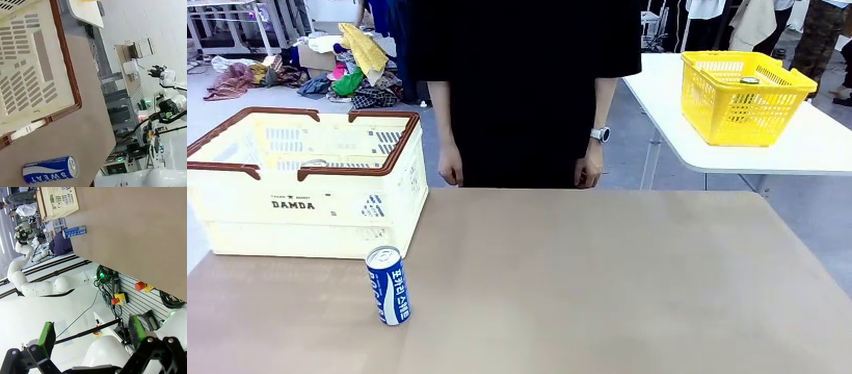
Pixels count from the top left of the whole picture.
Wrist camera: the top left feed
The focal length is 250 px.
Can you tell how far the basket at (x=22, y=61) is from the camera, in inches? Somewhere near 19 in.
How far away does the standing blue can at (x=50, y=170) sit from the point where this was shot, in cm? Depth: 55 cm.
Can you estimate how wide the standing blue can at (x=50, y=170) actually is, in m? Something like 0.05 m.
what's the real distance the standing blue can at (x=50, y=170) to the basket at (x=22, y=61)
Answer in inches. Close to 10 in.
